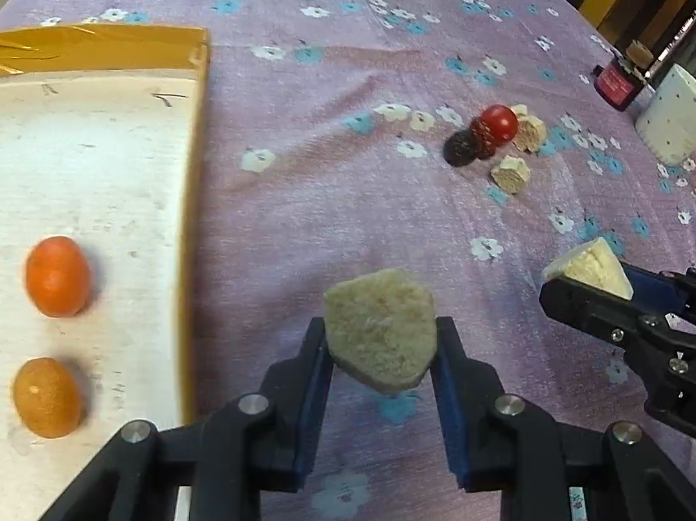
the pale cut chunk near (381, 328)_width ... 2.8 cm
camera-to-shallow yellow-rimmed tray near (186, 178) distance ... 15.2 cm
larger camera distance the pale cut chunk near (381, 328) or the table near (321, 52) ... The table
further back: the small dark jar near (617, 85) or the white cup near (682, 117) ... The small dark jar
